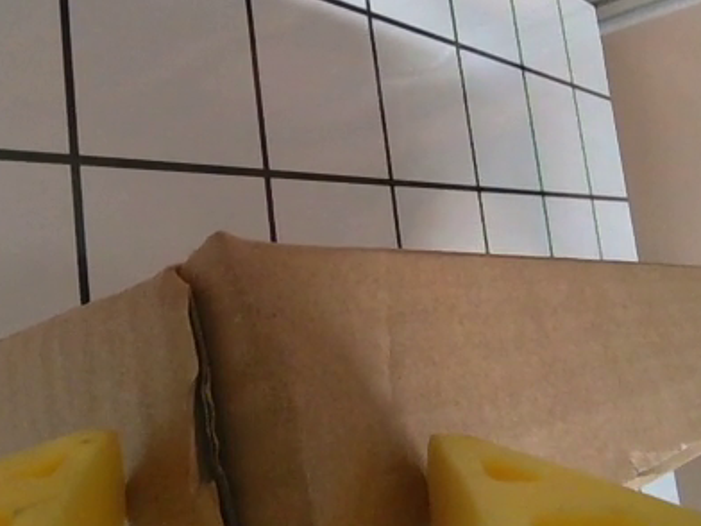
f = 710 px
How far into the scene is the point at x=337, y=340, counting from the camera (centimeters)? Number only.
9.9
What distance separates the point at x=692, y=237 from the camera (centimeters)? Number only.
74.0
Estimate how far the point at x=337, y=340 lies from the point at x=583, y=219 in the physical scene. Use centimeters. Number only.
56.0
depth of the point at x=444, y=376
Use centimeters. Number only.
11.4
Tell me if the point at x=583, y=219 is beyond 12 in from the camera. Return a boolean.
true
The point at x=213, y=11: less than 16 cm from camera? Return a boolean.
false
